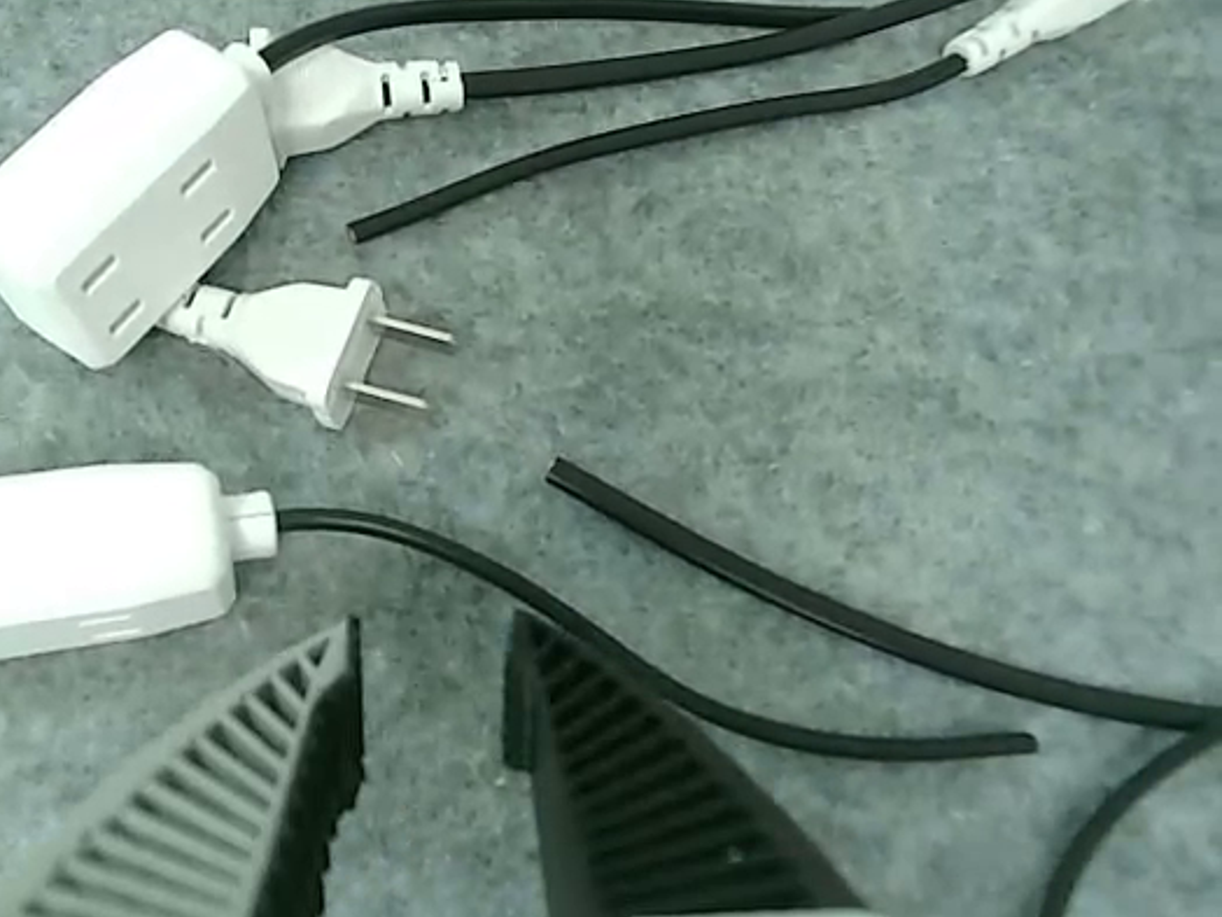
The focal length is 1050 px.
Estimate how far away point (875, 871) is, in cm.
16.7
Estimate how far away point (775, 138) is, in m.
0.212
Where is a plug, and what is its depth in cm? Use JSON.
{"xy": [306, 339], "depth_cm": 17.6}
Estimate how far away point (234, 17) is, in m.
0.212
